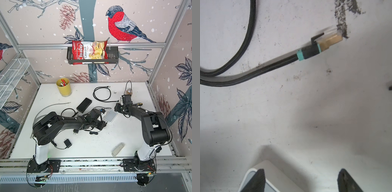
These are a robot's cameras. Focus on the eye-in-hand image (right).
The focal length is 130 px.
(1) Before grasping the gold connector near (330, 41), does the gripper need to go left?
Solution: No
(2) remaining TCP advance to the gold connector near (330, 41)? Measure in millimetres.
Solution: 64 mm in the pointing direction.
